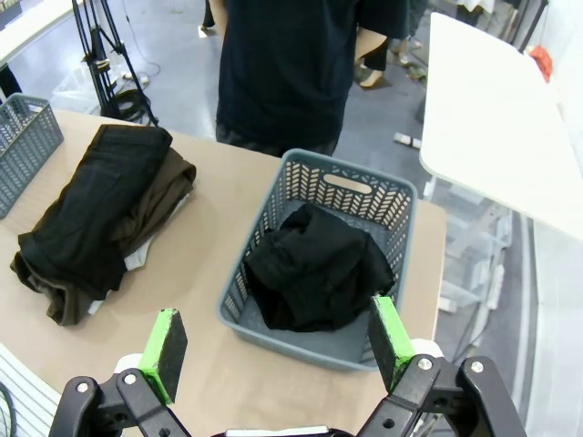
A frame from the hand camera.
the black cloth at (x=314, y=270) width, estimated (centimeters) ... 19.6
distance camera to the basket at (x=31, y=136) (centimeters) ... 58.4
